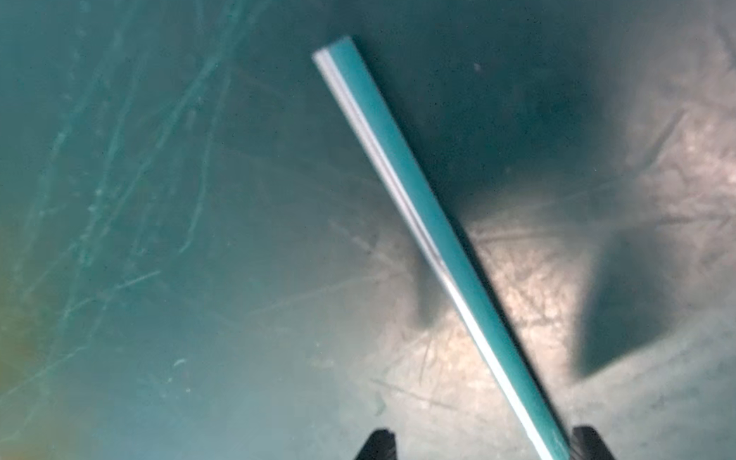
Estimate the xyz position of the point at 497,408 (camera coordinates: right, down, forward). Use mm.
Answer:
(31, 39, 109)

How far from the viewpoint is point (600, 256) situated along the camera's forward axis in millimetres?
84

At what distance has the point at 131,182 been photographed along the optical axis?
115 millimetres

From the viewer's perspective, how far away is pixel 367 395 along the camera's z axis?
12.1cm

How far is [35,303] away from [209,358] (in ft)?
0.154

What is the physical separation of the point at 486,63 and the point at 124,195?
3.30 inches

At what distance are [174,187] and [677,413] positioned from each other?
11.8 cm

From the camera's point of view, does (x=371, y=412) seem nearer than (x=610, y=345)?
No

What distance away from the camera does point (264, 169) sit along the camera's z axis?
10.1 cm

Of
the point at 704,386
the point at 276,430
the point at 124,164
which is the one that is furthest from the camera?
the point at 276,430

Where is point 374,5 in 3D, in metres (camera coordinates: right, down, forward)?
(0.002, -0.035, 0.079)

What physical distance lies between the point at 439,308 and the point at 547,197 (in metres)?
0.034

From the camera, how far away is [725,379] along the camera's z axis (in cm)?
8.6

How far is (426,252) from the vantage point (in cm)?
9.6

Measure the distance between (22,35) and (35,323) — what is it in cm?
7.3

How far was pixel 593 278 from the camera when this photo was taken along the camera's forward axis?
0.087 meters

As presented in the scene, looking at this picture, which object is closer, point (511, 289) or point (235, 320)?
point (511, 289)

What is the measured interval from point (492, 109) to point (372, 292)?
47 millimetres

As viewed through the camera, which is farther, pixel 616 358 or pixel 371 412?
pixel 371 412

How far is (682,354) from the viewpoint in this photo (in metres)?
0.087

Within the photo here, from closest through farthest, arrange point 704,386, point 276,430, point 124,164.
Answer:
point 704,386 < point 124,164 < point 276,430

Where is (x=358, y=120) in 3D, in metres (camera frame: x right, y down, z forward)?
(-0.001, -0.019, 0.088)

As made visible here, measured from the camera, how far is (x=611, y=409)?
99mm
